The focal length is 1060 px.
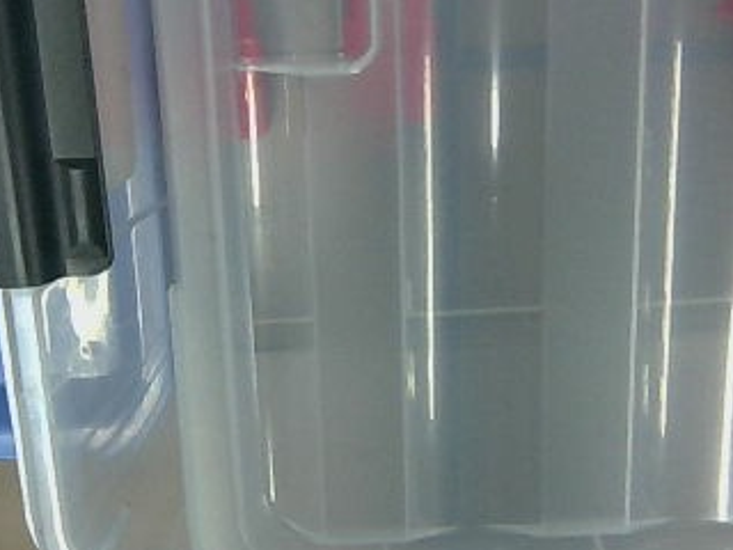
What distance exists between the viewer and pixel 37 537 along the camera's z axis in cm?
29.6

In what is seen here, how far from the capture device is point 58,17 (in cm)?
26.2

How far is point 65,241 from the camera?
10.80 inches

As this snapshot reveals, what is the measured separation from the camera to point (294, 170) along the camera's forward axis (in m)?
0.437

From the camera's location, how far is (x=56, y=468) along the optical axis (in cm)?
29.3

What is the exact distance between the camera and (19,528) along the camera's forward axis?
47.6 cm

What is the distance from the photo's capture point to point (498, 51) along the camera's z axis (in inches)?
16.96

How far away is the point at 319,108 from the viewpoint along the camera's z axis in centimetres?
43.2

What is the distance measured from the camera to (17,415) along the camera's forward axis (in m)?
0.289
